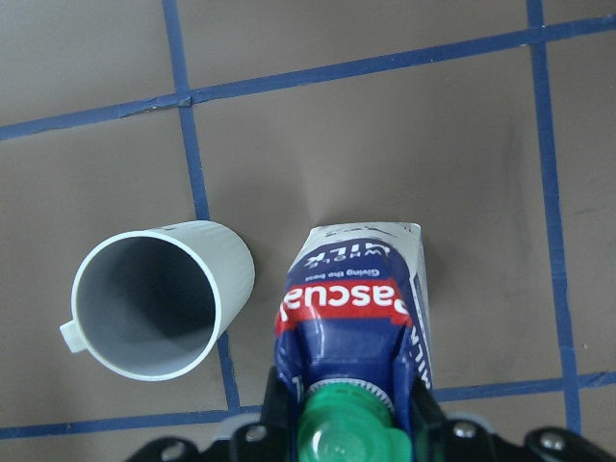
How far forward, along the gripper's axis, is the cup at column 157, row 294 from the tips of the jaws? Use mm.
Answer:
About 161 millimetres along the axis.
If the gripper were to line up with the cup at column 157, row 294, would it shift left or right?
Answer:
Left, as far as I can tell.
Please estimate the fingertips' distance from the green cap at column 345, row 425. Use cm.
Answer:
Looks like 3.3 centimetres.
